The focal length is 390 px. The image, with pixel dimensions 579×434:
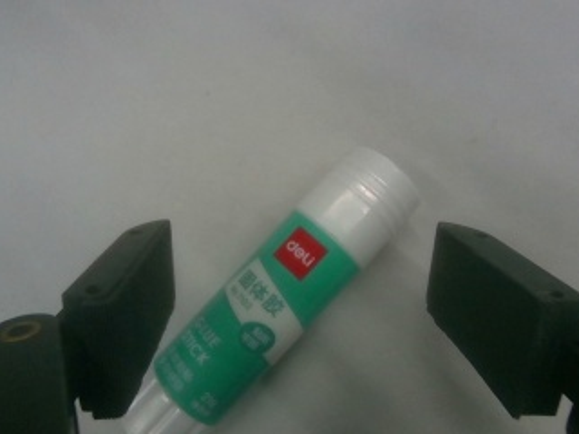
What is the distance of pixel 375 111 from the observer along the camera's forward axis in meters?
0.14

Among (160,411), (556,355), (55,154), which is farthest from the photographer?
(55,154)

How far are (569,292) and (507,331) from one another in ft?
0.04

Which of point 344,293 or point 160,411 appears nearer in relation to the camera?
point 160,411

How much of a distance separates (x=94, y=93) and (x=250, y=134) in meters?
0.07

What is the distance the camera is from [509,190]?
0.12m

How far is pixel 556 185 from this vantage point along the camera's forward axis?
124 mm

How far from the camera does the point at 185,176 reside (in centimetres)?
13.5

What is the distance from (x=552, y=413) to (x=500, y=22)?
0.12 metres

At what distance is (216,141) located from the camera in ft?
0.45

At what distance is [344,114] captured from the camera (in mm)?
135

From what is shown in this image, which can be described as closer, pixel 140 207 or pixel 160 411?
pixel 160 411

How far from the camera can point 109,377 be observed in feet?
0.21

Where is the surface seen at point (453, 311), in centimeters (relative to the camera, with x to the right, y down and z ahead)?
(3.5, 2.0, 8.6)

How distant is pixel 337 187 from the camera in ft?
0.34

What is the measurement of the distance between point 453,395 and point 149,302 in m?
0.09

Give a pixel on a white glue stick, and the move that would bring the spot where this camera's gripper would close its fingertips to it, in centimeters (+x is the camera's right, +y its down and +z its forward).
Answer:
(281, 290), offset (-0.4, 1.2, -1.4)

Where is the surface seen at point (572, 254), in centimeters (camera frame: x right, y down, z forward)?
(8.2, 1.1, 11.9)
